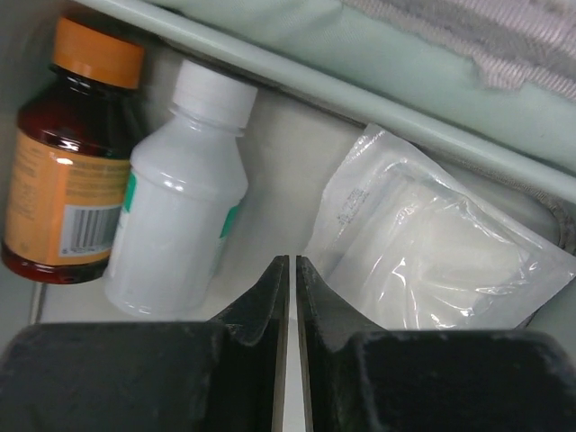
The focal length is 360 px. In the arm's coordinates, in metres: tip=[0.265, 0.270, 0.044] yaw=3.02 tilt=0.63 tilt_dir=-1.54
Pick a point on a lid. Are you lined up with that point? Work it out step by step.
Lid: pixel (88, 53)
Where the gripper would land if lowered straight down: (297, 247)
Gap right in the picture ≈ -0.067 m
Gap up in the picture ≈ 0.080 m
Picture right, in the arm's axes = (cos(yaw), sin(yaw)) = (cos(3.02), sin(3.02)) = (-0.993, 0.121)
Picture up, in the arm's axes = (-sin(yaw), cos(yaw)) = (-0.121, -0.993)
Move = gap right × picture right + gap up × picture up = -0.067 × (-0.993, 0.121) + 0.080 × (-0.121, -0.993) = (0.057, -0.088) m
New position = tip + move = (0.265, 0.270) + (0.057, -0.088) = (0.322, 0.182) m
Distance to move = √(0.057² + (-0.088)²) = 0.105 m
Lined up (within 0.02 m)? 0.105 ≥ 0.02, so no
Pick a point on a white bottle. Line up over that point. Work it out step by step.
White bottle: pixel (189, 184)
Where the gripper would land if lowered straight down: (297, 247)
Gap right in the picture ≈ -0.034 m
Gap up in the picture ≈ 0.036 m
Picture right, in the arm's axes = (cos(yaw), sin(yaw)) = (cos(3.02), sin(3.02)) = (-0.993, 0.121)
Picture up, in the arm's axes = (-sin(yaw), cos(yaw)) = (-0.121, -0.993)
Move = gap right × picture right + gap up × picture up = -0.034 × (-0.993, 0.121) + 0.036 × (-0.121, -0.993) = (0.029, -0.040) m
New position = tip + move = (0.265, 0.270) + (0.029, -0.040) = (0.294, 0.230) m
Distance to move = √(0.029² + (-0.040)²) = 0.049 m
Lined up before the move (within 0.02 m)? 0.049 ≥ 0.02, so no
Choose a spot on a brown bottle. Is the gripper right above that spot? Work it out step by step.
Brown bottle: pixel (78, 137)
Where the gripper would land if lowered straight down: (297, 247)
Gap right in the picture ≈ -0.074 m
Gap up in the picture ≈ 0.052 m
Picture right, in the arm's axes = (cos(yaw), sin(yaw)) = (cos(3.02), sin(3.02)) = (-0.993, 0.121)
Picture up, in the arm's axes = (-sin(yaw), cos(yaw)) = (-0.121, -0.993)
Move = gap right × picture right + gap up × picture up = -0.074 × (-0.993, 0.121) + 0.052 × (-0.121, -0.993) = (0.067, -0.061) m
New position = tip + move = (0.265, 0.270) + (0.067, -0.061) = (0.332, 0.209) m
Distance to move = √(0.067² + (-0.061)²) = 0.091 m
Lined up (within 0.02 m)? 0.091 ≥ 0.02, so no
